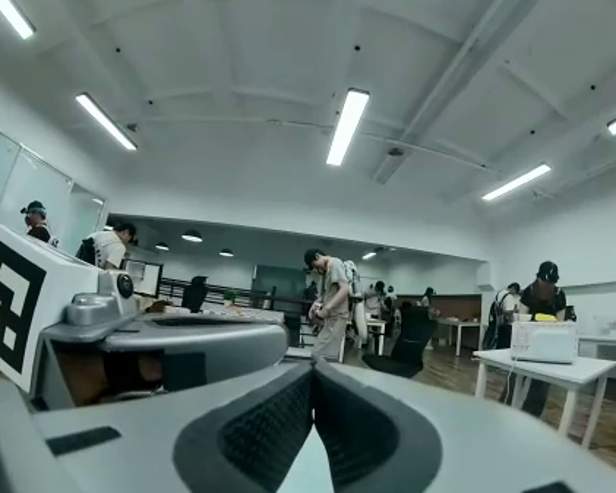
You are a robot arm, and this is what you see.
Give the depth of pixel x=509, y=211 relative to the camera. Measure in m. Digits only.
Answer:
3.44
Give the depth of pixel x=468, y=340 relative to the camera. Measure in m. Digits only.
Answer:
4.14
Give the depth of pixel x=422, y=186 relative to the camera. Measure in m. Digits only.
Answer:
3.99
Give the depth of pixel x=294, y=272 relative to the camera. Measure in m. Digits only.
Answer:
4.93
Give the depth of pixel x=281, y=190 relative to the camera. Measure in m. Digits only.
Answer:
3.82
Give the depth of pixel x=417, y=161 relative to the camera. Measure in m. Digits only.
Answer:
3.34
